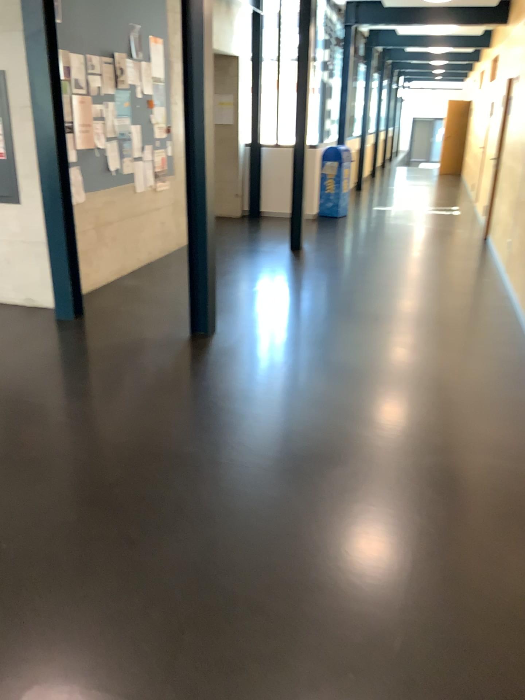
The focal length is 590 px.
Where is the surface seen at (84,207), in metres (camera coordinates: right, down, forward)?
(-1.46, -1.11, 4.84)

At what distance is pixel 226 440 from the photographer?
295cm

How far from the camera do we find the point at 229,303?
16.3ft

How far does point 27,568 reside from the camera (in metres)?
2.08

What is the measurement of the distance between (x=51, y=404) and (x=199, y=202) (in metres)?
1.71

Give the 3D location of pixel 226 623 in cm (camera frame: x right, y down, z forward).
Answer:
(-11, 90, 188)

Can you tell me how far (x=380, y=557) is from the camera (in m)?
2.17

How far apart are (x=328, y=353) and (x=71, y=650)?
8.71ft

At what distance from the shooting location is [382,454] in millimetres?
2850

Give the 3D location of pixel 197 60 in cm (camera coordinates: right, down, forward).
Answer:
(-42, -182, 378)

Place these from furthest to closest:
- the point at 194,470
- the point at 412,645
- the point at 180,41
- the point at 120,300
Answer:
the point at 120,300
the point at 180,41
the point at 194,470
the point at 412,645

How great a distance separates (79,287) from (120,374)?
52.5 inches

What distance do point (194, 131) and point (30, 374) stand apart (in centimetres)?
191

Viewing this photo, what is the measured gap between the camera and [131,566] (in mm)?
2104

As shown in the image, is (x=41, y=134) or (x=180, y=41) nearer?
(x=180, y=41)

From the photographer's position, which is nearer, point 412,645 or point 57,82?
point 412,645

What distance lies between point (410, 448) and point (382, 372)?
0.93 m

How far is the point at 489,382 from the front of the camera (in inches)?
144

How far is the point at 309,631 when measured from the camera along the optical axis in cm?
186

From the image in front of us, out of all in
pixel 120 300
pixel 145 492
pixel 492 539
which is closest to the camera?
pixel 492 539

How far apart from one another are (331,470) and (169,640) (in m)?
1.14

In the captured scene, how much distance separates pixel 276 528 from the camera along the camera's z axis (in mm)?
2324

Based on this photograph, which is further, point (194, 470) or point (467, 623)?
point (194, 470)
